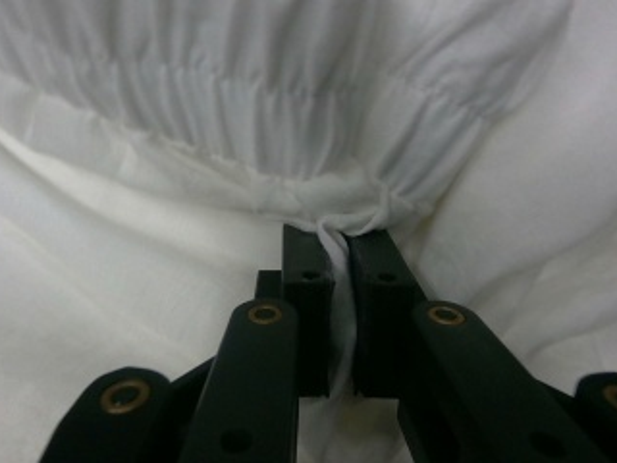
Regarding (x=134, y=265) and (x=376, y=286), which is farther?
(x=134, y=265)

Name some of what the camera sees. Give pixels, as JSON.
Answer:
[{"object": "smocked band", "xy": [218, 87]}]

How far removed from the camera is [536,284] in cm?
11.8

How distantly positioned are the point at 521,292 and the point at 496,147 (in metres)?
0.040

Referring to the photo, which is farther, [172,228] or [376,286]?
[172,228]

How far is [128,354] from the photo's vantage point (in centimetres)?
11.2

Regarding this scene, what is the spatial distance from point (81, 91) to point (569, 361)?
159mm

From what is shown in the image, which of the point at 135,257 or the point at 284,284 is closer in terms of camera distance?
the point at 284,284

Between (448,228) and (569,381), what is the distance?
0.157 feet

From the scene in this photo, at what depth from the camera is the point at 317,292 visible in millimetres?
78

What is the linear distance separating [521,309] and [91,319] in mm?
119

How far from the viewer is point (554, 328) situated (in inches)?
4.23

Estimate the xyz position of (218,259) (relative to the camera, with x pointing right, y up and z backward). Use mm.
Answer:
(-27, -8, -123)

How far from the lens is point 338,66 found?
109 mm

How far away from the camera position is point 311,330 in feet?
0.258

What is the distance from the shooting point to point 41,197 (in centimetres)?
13.3

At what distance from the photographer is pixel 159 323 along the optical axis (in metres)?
0.116

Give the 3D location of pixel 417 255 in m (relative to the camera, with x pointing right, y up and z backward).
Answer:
(0.033, -0.007, -0.130)
